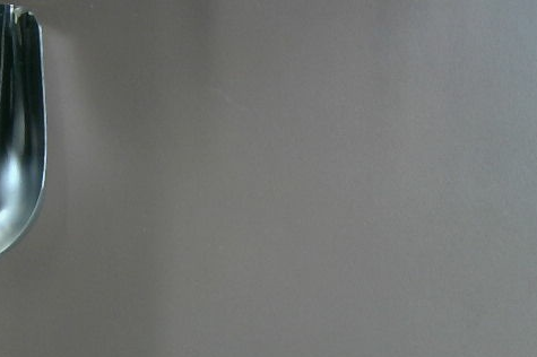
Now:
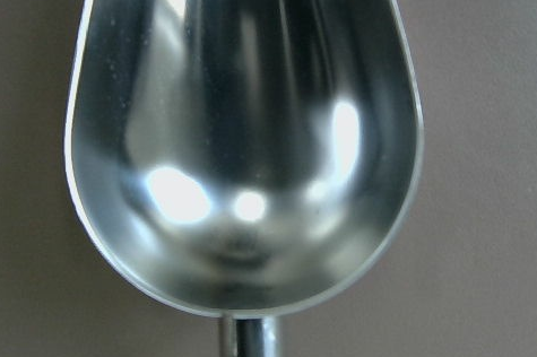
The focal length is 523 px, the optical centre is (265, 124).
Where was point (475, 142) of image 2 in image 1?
[122, 196]
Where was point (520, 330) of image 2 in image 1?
[134, 310]
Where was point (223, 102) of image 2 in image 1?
out of view
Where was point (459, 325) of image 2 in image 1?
[99, 303]
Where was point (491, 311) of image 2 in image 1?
[118, 297]
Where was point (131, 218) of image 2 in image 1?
out of view
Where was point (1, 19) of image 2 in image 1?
out of view
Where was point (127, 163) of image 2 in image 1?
out of view
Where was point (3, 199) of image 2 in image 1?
out of view
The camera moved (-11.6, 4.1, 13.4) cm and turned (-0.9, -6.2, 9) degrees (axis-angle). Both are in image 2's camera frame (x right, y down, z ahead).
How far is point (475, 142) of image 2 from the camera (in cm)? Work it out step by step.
Match in image 1: (122, 196)
Lens distortion: small
Without the rotation = (122, 196) rotated by (0.9, 6.2, -9) degrees = (193, 203)
Parallax in x = 193 − 475 = -282 px
Pixels from centre = 193 − 265 = -72 px
Depth = (focal length × move right − pixels from centre × move ahead) / parallax = (523 × (-11.6) − (-72) × 13.4) / (-282) = (-6066.8 − (-964.8)) / (-282) = -5102 / (-282) = 18.1 cm
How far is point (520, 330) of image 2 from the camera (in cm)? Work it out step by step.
Match in image 1: (134, 310)
Lens distortion: small
Without the rotation = (134, 310) rotated by (0.9, 6.2, -9) degrees = (222, 311)
Parallax in x = 222 − 520 = -298 px
Pixels from centre = 222 − 265 = -43 px
Depth = (focal length × move right − pixels from centre × move ahead) / parallax = (523 × (-11.6) − (-43) × 13.4) / (-298) = (-6066.8 − (-576.2)) / (-298) = -5490.6 / (-298) = 18.4 cm
